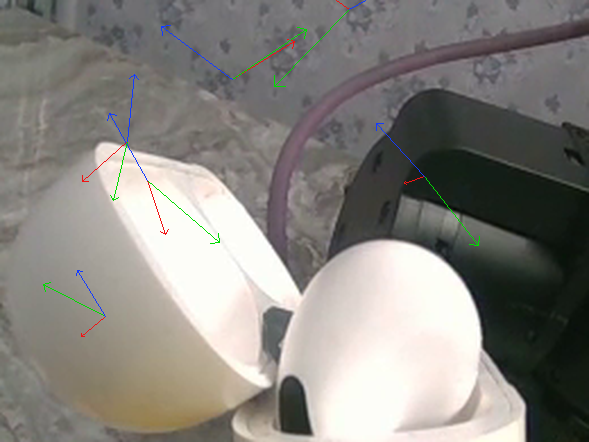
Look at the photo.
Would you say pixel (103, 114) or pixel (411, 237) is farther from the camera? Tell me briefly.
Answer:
Probably pixel (103, 114).
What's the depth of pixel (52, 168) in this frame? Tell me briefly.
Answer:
That's 60 centimetres.
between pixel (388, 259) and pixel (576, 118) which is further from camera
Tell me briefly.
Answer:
pixel (576, 118)
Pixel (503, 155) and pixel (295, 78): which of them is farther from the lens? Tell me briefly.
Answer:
Pixel (295, 78), by depth.
